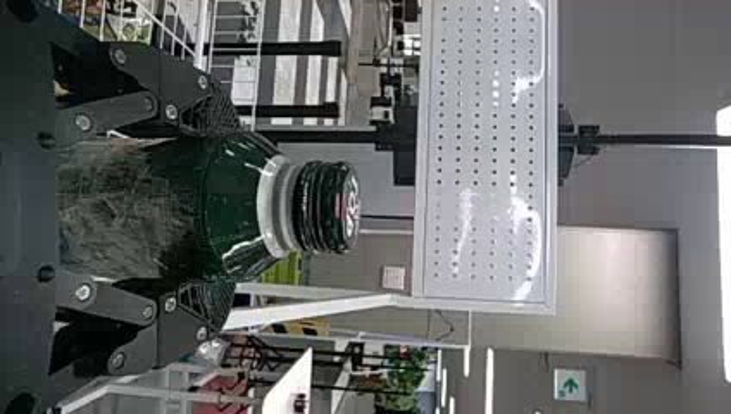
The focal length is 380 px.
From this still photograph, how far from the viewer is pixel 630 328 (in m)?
1.993

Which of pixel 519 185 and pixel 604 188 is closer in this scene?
pixel 519 185

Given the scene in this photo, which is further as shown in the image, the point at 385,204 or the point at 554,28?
the point at 385,204

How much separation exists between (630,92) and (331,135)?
218.2cm

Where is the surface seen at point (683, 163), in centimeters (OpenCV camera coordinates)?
(179.8, -24.4, 213.4)

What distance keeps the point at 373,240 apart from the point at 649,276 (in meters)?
1.521

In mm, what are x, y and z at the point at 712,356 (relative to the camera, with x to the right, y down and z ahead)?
(1664, 735, 1814)

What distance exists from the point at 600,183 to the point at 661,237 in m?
0.509

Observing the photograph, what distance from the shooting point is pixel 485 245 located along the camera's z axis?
19.98 inches

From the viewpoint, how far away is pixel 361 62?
22.590ft

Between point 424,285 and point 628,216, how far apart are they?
237.3cm

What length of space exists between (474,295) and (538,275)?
89 mm

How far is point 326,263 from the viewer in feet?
7.214

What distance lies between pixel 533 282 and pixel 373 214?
1744 mm

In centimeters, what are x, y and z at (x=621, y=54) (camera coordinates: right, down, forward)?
(170.0, -102.6, 251.8)

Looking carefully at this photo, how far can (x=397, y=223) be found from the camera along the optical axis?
2.207 m

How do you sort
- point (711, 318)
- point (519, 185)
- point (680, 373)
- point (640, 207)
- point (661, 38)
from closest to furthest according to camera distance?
point (519, 185)
point (711, 318)
point (680, 373)
point (640, 207)
point (661, 38)

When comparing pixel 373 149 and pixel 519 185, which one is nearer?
pixel 519 185

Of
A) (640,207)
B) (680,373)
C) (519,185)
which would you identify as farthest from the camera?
(640,207)

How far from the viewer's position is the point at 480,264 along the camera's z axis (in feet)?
1.658

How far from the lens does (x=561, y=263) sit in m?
2.074

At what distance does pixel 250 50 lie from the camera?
5.969ft

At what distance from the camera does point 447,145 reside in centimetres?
52.5
